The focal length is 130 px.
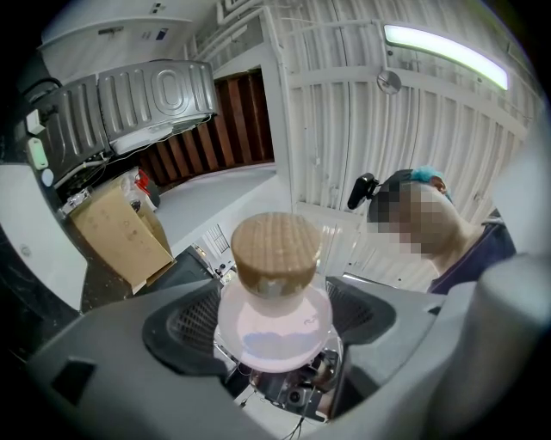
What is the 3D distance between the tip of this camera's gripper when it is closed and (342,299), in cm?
5.6

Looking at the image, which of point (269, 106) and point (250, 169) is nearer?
point (269, 106)

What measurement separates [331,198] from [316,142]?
0.809 metres

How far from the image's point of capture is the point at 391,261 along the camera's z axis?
5.623ft

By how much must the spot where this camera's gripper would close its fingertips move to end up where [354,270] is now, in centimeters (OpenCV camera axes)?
(159.0, 101.0, 219.5)

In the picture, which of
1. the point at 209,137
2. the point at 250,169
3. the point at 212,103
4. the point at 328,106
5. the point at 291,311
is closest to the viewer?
the point at 291,311

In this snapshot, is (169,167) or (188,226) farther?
(169,167)

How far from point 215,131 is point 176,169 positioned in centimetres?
97.9

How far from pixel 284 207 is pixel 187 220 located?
1385 millimetres

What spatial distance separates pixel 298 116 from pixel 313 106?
21.5cm

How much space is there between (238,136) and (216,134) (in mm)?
325

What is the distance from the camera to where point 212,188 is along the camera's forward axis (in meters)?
1.652

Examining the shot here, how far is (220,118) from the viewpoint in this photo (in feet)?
4.658

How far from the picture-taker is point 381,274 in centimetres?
196.6

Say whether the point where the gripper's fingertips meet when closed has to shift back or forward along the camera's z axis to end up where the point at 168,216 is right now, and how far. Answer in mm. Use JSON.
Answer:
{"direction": "forward", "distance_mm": 1091}

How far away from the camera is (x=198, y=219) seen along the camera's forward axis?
3.496 ft

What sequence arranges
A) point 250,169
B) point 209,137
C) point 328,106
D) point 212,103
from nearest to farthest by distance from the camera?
point 212,103, point 328,106, point 209,137, point 250,169

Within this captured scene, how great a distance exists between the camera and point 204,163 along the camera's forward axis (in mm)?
1815

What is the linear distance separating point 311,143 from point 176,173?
2224 millimetres

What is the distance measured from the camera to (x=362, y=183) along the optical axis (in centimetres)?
26.6

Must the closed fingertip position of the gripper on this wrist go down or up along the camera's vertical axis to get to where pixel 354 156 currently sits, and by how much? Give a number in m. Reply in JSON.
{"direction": "up", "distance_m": 0.771}

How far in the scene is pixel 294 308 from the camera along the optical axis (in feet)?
0.200

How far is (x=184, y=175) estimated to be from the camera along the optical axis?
6.083ft

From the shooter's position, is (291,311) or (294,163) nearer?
(291,311)

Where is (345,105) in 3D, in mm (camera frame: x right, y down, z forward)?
(741, -1201, 1015)

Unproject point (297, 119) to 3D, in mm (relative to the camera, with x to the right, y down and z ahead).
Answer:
(263, -1198, 1331)

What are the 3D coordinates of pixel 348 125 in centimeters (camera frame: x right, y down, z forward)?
(79.3, -101.3, 113.5)
